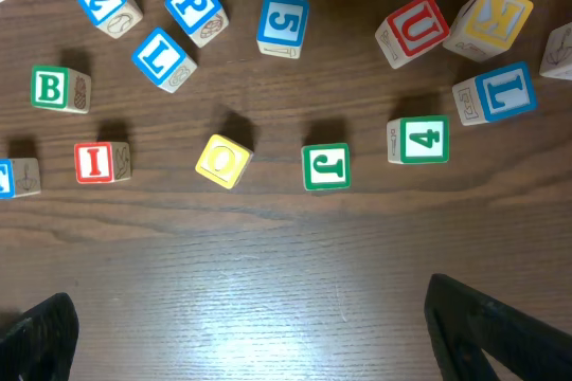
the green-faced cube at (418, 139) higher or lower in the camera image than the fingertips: higher
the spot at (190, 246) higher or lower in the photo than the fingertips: higher
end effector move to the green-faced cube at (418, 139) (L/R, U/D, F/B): 115 millimetres right, 8 millimetres up and 144 millimetres forward
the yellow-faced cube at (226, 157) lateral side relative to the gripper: left
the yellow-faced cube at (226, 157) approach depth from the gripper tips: 154 millimetres
